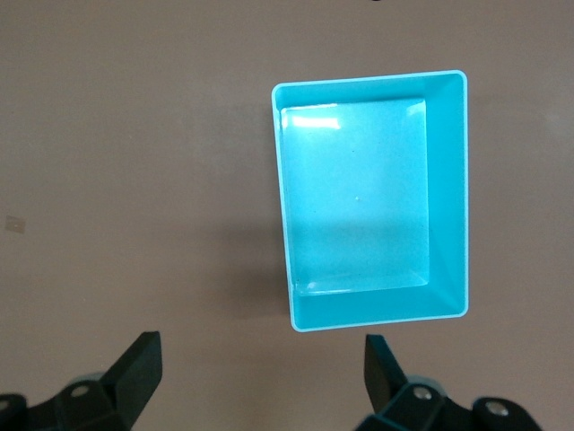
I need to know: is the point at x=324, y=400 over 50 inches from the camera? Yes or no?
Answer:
no
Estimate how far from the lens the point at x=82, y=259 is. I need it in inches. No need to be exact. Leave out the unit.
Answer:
21
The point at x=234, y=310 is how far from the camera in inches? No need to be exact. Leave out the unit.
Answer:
22
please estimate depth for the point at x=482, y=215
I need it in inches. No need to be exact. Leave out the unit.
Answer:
22
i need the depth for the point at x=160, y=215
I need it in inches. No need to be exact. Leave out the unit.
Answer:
21
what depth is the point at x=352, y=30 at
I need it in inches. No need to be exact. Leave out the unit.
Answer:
20
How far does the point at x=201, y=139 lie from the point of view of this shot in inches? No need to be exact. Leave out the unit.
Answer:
21
